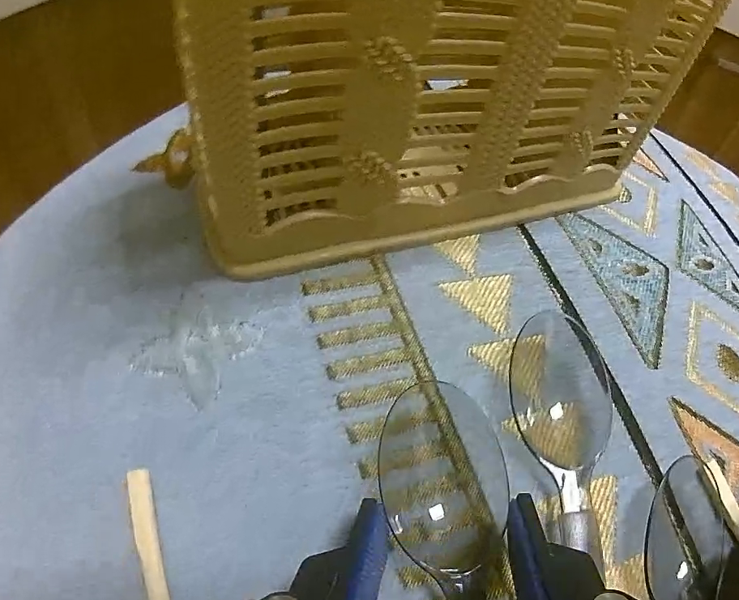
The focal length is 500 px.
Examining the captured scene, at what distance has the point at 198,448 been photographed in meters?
0.133

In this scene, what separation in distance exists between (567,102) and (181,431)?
0.160 metres

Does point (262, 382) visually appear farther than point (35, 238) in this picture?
No

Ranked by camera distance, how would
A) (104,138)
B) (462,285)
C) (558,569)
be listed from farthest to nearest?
(104,138), (462,285), (558,569)

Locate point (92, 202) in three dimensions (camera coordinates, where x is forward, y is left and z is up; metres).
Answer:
(0.191, 0.120, 0.047)

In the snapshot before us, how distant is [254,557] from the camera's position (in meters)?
0.116

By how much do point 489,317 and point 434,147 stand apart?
2.36 inches

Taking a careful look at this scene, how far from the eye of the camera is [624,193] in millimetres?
219

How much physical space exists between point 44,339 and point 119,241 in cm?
4.7

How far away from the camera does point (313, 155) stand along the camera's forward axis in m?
0.139

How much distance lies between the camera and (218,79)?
0.365 ft

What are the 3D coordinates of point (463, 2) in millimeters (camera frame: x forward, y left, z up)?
(110, -20, 77)

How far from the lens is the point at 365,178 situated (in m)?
0.152

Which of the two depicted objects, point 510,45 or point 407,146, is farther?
point 407,146

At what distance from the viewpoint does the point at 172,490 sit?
125 mm

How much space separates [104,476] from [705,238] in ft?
0.892

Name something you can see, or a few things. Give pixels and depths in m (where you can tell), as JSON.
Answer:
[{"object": "slatted beige basket", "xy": [442, 57], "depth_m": 0.124}, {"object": "patterned cloth", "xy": [70, 373], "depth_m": 0.144}, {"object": "clear spoon", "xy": [442, 478]}]

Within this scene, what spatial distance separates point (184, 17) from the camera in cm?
9.7
